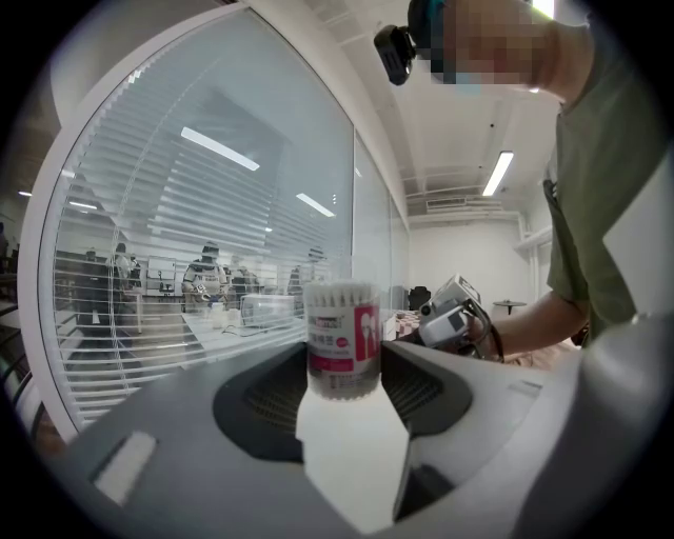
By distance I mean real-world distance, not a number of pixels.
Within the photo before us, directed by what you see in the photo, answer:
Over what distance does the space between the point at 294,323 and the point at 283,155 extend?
0.59 meters

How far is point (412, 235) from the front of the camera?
11.482 feet

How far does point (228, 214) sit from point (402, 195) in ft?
10.06

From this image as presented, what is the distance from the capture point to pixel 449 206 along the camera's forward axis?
2786 millimetres

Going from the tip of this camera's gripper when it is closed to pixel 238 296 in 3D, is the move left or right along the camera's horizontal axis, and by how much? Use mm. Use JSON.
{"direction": "left", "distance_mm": 262}

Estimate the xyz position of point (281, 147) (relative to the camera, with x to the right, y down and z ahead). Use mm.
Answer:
(-192, -415, 454)

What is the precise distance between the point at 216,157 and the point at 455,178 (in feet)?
11.59

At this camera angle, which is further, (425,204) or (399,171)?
(425,204)

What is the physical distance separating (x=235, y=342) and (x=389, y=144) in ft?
9.15

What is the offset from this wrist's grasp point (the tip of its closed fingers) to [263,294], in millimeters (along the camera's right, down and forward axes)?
(-222, 24, 323)

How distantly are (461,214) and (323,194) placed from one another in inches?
136.00

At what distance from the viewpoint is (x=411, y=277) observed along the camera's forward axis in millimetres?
3394

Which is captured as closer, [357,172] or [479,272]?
[357,172]

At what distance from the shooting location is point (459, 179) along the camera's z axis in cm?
232.8

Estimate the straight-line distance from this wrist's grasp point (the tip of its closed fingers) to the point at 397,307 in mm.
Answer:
2241

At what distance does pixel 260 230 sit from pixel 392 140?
102.58 inches

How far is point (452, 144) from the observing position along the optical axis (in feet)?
5.55

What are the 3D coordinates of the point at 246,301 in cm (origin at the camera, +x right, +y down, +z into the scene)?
(-24.2, 9.1, 38.6)

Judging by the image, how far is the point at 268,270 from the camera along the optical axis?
17.57 inches

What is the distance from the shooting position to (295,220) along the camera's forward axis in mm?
535

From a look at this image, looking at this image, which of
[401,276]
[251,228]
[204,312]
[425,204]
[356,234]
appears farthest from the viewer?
[425,204]

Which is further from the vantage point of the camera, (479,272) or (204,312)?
(479,272)

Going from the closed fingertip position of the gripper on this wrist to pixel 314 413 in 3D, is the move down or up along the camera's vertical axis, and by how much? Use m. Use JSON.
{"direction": "down", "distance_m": 0.399}

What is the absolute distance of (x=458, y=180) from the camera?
2.36 metres

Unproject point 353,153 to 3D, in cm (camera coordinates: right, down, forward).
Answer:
(10.7, -77.4, 93.0)

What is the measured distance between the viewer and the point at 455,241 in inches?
119.97

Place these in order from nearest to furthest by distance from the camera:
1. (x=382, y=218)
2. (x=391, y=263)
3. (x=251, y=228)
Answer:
(x=251, y=228) < (x=382, y=218) < (x=391, y=263)
